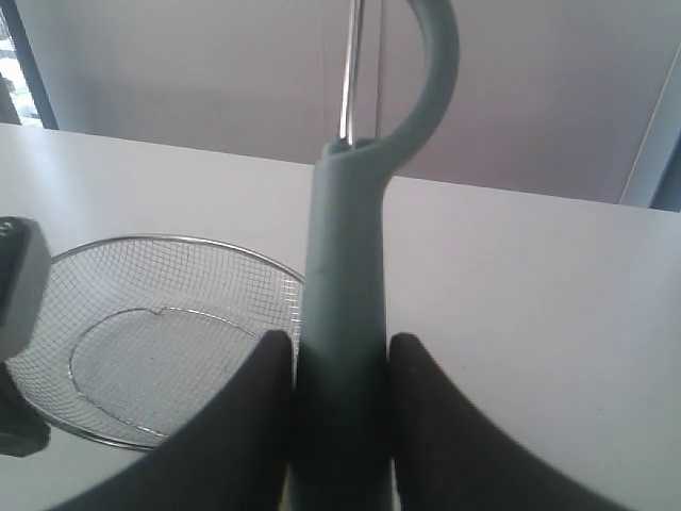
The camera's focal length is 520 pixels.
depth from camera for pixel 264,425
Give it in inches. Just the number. 3
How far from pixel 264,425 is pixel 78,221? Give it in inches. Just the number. 27
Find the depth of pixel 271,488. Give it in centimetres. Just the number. 6
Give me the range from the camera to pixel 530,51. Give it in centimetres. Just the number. 96
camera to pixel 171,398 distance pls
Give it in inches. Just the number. 18
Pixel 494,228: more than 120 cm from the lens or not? no
